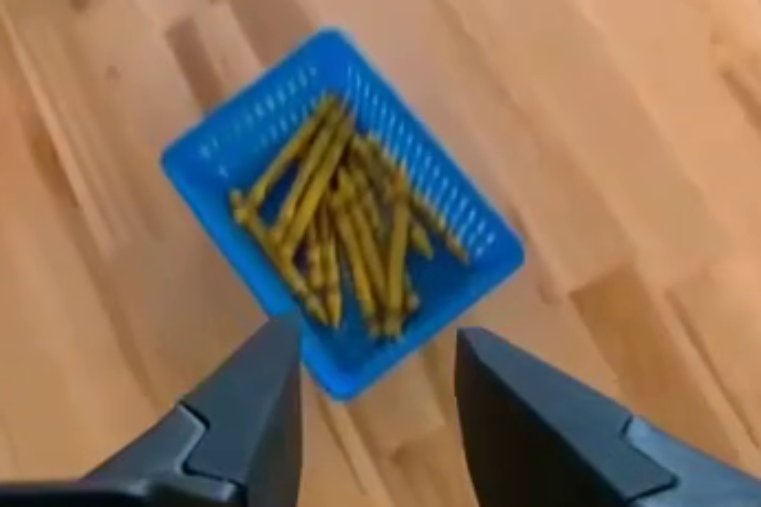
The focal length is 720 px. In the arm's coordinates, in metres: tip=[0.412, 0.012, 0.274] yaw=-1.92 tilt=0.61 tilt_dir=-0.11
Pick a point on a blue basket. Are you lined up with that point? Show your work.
Blue basket: pixel (219, 155)
Going straight down, the gripper lands at: (432, 383)
Gap right in the image ≈ -0.109 m
Gap up in the image ≈ 0.118 m
Image right, in the arm's axes = (cos(yaw), sin(yaw)) = (cos(-1.92), sin(-1.92)) = (-0.342, -0.940)
Image up, in the arm's axes = (-sin(yaw), cos(yaw)) = (0.940, -0.342)
Move = gap right × image right + gap up × image up = -0.109 × (-0.342, -0.940) + 0.118 × (0.940, -0.342) = (0.148, 0.062) m
New position = tip + move = (0.412, 0.012) + (0.148, 0.062) = (0.560, 0.074) m
Distance to move = √(0.148² + 0.062²) = 0.160 m
Lined up (within 0.02 m)? 0.160 ≥ 0.02, so no
